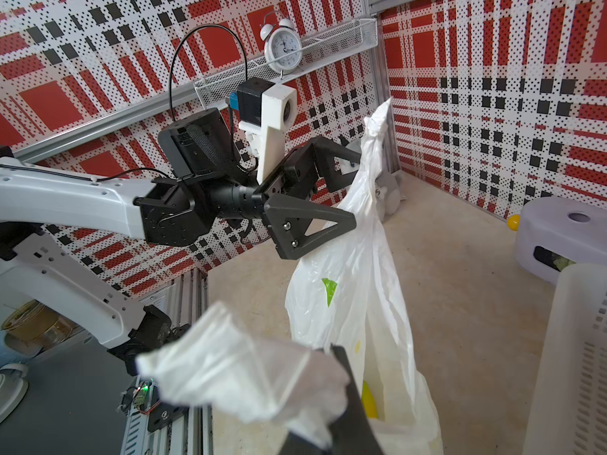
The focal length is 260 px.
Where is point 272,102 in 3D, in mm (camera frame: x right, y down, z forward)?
(-25, -103, 226)

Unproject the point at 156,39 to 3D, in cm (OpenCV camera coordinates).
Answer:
(-31.3, -37.9, 57.5)

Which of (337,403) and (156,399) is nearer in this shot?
(337,403)

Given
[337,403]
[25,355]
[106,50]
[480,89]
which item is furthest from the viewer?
[25,355]

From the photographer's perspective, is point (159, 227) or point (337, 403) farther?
point (159, 227)

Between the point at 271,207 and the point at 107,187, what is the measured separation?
0.235 metres

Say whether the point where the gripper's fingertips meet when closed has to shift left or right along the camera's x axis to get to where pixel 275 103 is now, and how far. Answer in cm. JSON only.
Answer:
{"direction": "left", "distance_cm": 3.3}

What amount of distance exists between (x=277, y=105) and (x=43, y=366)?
36.63 inches

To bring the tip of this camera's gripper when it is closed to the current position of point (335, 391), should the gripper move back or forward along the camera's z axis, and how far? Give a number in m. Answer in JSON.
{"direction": "back", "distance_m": 0.023}

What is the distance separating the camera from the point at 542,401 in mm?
242

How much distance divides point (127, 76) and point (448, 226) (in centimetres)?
80.2

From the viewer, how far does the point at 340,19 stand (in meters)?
0.665

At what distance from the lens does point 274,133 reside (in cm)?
25.4

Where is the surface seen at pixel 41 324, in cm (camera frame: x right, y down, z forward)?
(-68.4, 23.8, 74.2)

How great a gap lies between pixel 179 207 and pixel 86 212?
0.382 feet

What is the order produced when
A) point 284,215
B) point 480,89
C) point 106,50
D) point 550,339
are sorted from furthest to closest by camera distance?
point 106,50, point 480,89, point 550,339, point 284,215

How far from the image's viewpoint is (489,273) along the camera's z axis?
1.559 feet

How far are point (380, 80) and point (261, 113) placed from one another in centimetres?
65.8

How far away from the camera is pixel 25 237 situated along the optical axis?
38.0cm

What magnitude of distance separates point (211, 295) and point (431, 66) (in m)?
0.780

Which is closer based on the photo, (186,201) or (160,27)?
(186,201)

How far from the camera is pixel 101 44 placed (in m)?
0.553

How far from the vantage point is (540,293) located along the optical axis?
413 millimetres

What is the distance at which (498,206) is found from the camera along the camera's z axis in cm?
60.0

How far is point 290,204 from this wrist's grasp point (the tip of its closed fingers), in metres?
0.158

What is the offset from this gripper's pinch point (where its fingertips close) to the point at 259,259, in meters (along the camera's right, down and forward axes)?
(-0.132, 0.038, 0.665)

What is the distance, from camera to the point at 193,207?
322 millimetres
